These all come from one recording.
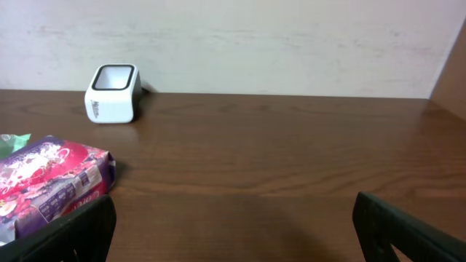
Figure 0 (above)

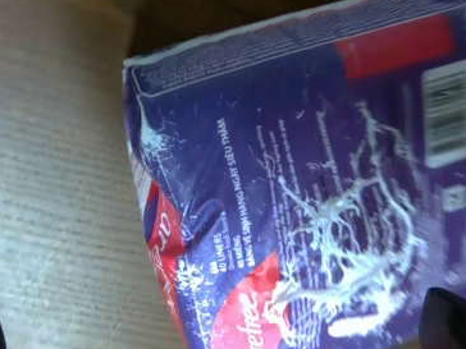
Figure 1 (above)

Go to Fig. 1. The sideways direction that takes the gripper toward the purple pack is right.
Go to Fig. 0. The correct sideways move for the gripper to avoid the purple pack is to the right.
